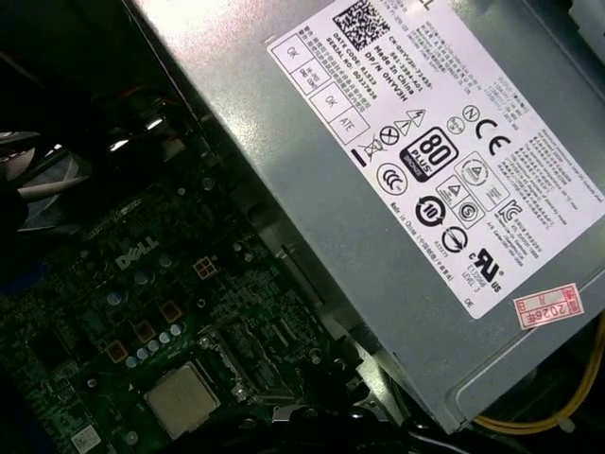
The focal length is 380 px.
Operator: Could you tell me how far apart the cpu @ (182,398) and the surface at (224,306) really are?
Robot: 55 mm
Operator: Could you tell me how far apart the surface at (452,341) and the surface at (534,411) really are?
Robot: 200 mm
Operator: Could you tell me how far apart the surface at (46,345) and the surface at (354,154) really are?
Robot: 217 mm
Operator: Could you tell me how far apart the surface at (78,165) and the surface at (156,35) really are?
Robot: 92 mm
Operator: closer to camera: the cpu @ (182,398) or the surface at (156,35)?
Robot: The surface at (156,35)
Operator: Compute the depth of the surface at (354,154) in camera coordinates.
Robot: 85 mm
